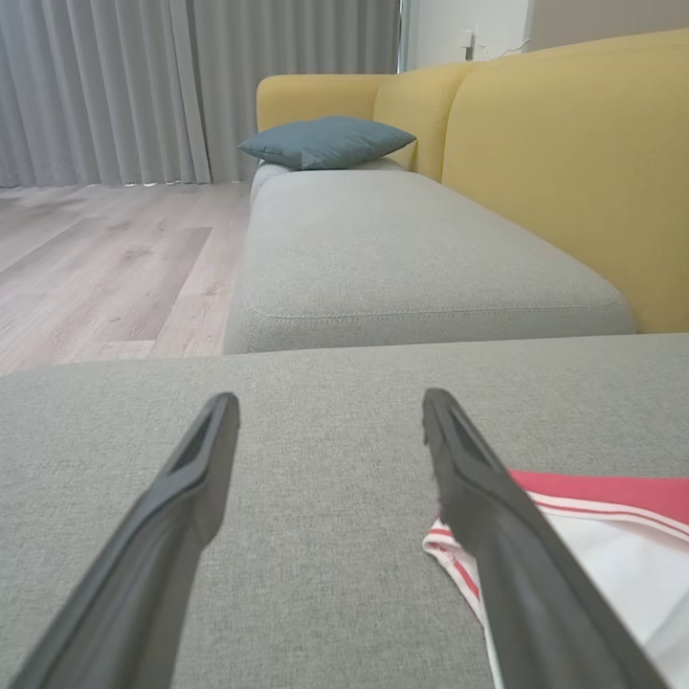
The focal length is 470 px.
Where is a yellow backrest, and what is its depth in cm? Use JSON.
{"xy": [672, 172], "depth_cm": 61.5}
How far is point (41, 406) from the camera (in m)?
0.360
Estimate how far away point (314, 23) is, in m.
3.098
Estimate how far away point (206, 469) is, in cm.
8.1
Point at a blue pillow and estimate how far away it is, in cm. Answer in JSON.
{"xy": [323, 142], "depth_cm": 156.4}
